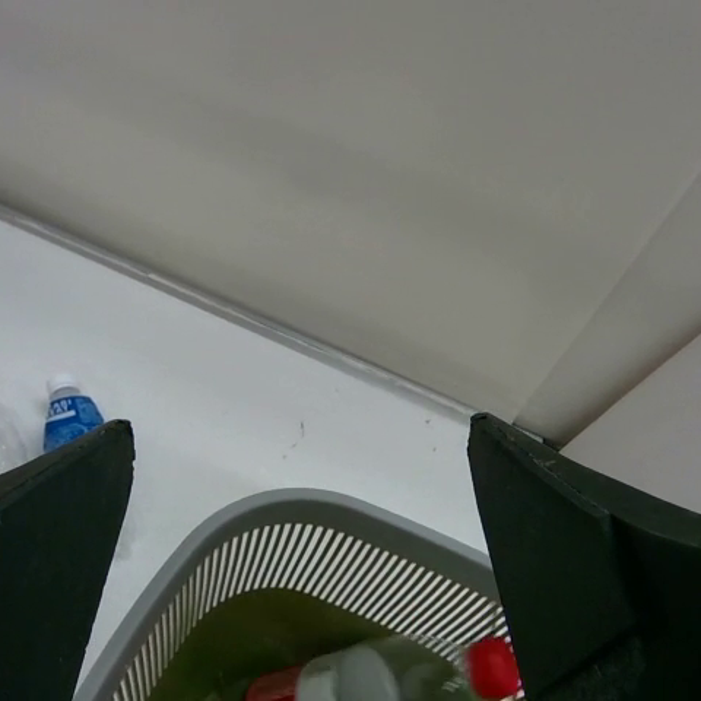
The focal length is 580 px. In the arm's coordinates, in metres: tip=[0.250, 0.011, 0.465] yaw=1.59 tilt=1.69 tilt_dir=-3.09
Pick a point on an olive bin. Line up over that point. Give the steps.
Olive bin: pixel (289, 511)
Where the gripper would land: below the image
Error right in the image ≈ 0.028 m
Error up in the image ≈ 0.070 m
Image right, in the arm's axes = (cos(yaw), sin(yaw)) = (cos(1.59), sin(1.59)) = (-0.019, 1.000)
Image up, in the arm's axes = (-sin(yaw), cos(yaw)) = (-1.000, -0.019)
Move = error right × image right + error up × image up = 0.028 × (-0.019, 1.000) + 0.070 × (-1.000, -0.019) = (-0.071, 0.027) m
Target = tip + move = (0.250, 0.011) + (-0.071, 0.027) = (0.179, 0.038) m
Distance to move = √((-0.071)² + 0.027²) = 0.076 m
Lined up before moving (within 0.02 m)? 0.076 ≥ 0.02, so no
